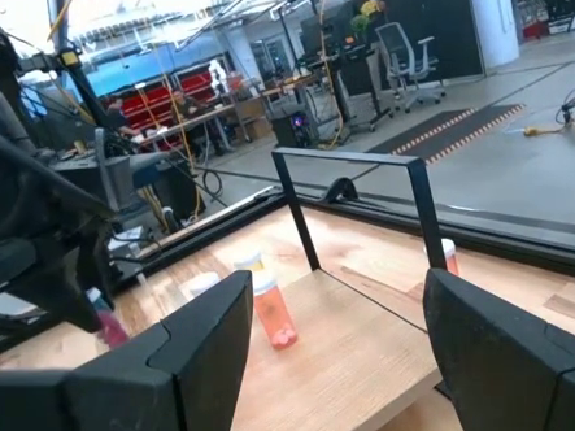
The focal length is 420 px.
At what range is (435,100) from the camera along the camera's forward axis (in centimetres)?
438.3

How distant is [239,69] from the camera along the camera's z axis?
15.963 feet

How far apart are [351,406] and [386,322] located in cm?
9.1

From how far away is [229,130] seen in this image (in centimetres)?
501.1

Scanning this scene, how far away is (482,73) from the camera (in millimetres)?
4456

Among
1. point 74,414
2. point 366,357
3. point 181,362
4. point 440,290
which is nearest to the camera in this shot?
point 74,414

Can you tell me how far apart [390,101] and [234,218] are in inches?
160.13

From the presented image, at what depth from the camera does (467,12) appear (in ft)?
13.413

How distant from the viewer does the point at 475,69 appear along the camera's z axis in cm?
442.0

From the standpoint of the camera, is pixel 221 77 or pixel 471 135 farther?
pixel 221 77

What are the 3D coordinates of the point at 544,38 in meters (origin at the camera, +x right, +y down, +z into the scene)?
(2.836, -1.953, 4.494)

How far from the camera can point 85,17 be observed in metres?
4.071

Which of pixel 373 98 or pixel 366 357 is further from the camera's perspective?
pixel 373 98

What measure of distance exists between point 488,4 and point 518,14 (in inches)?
25.19

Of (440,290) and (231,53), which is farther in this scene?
(231,53)

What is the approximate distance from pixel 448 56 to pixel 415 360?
191.08 inches

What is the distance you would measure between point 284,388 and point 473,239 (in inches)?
11.50

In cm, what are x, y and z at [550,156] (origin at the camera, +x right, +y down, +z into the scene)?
(157.9, -35.3, 244.4)

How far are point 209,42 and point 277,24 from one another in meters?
0.804

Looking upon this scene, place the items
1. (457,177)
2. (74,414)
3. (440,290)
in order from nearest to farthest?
(74,414)
(440,290)
(457,177)

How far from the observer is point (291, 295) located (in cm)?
44.0

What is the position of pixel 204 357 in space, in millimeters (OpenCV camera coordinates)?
(-14, 23, 69)

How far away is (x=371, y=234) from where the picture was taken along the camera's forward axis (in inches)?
24.05
